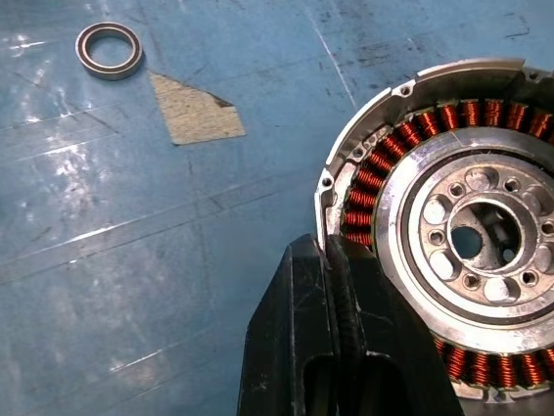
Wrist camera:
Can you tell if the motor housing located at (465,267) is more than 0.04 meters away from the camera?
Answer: yes
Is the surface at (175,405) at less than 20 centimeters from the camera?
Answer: yes
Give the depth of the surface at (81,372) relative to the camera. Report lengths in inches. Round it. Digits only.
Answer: 4
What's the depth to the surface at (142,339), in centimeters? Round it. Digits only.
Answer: 11
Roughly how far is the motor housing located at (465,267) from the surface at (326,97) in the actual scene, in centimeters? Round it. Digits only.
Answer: 8
